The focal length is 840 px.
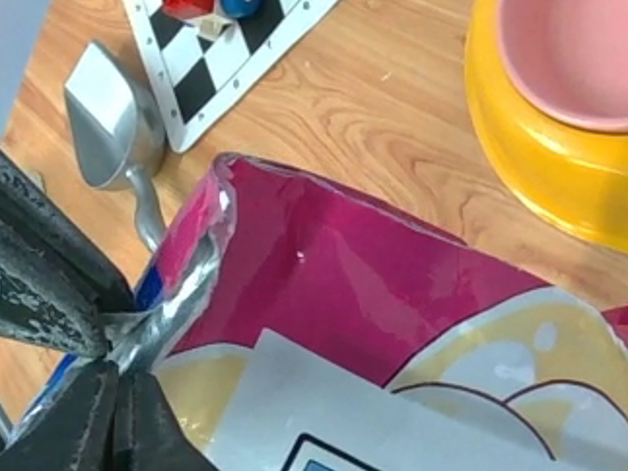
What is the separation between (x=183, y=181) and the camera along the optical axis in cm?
60.0

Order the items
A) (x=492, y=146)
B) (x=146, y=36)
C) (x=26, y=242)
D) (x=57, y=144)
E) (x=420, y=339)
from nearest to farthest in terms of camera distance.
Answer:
1. (x=26, y=242)
2. (x=420, y=339)
3. (x=492, y=146)
4. (x=146, y=36)
5. (x=57, y=144)

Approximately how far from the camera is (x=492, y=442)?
0.504ft

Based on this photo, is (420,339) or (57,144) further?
(57,144)

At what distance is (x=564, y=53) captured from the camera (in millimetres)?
400

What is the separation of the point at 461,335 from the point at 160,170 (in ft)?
1.618

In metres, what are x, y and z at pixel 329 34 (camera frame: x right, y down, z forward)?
(0.007, -0.123, 0.529)

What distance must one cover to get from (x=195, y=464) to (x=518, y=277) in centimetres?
8.1

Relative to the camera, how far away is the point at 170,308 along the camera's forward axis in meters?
0.140

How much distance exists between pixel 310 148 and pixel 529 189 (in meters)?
0.155

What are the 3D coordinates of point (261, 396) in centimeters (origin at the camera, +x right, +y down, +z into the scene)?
(-1.0, 2.9, 14.9)

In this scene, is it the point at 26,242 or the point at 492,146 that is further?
the point at 492,146

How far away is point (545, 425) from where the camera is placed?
0.156 m

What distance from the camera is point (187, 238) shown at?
0.148m

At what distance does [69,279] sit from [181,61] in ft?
1.685

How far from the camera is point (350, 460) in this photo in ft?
0.494

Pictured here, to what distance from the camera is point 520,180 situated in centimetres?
41.9

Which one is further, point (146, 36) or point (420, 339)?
point (146, 36)

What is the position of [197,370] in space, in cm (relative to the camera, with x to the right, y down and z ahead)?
(-2.1, 2.4, 14.5)

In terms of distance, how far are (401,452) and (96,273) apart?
2.46 inches

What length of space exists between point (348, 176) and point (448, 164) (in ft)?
0.213

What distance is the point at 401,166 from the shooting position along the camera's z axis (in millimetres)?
480

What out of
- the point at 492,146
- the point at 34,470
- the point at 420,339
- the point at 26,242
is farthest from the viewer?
the point at 492,146
